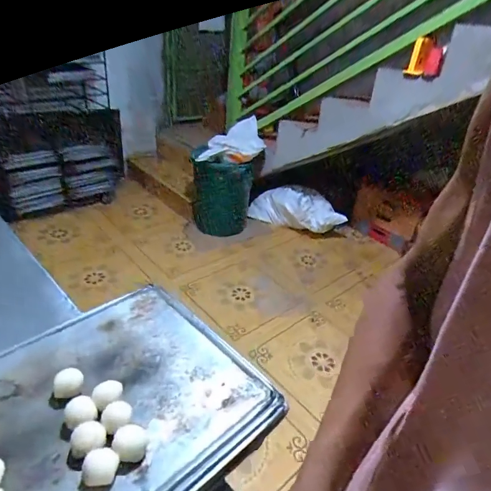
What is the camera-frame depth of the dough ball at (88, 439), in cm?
44.0
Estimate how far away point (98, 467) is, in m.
0.404
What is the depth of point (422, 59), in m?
1.506
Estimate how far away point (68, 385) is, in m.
0.490
